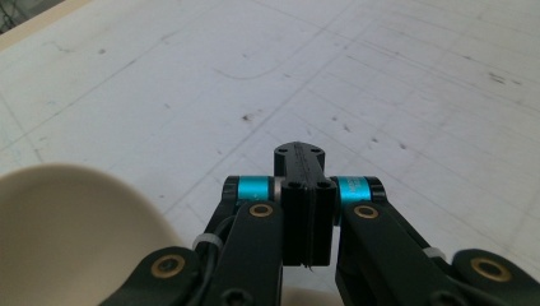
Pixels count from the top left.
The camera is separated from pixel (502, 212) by 119mm.
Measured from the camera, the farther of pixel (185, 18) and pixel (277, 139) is pixel (185, 18).
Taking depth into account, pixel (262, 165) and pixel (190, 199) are 42mm apart.
